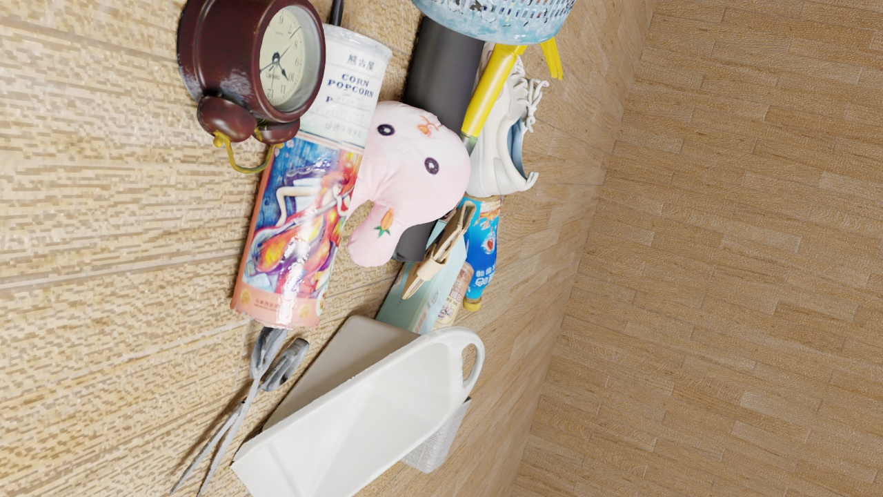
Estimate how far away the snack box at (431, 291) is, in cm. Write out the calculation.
Edge pixels: (461, 237), (414, 333)
Physical size parallel to the image plane ≈ 13.6 cm
Size in pixels = √((461 − 414)² + (333 − 237)²) = 107 px
Focal length ≈ 630 px
Distance = focal length × physical size ÷ size in pixels = 630 × 13.6 ÷ 107 = 80.1 cm
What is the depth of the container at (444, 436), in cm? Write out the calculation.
Edge pixels: (402, 461), (470, 398)
Physical size parallel to the image plane ≈ 14.1 cm
Size in pixels = √((470 − 402)² + (461 − 398)²) = 93 px
Distance = focal length × physical size ÷ size in pixels = 630 × 14.1 ÷ 93 = 95.5 cm
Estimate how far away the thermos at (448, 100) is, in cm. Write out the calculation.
Edge pixels: (453, 30), (396, 260)
Physical size parallel to the image plane ≈ 24.1 cm
Size in pixels = √((453 − 396)² + (260 − 30)²) = 237 px
Distance = focal length × physical size ÷ size in pixels = 630 × 24.1 ÷ 237 = 64.1 cm
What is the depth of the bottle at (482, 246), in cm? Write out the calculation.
Edge pixels: (479, 198), (477, 310)
Physical size parallel to the image plane ≈ 16.9 cm
Size in pixels = √((479 − 477)² + (310 − 198)²) = 112 px
Distance = focal length × physical size ÷ size in pixels = 630 × 16.9 ÷ 112 = 95.1 cm
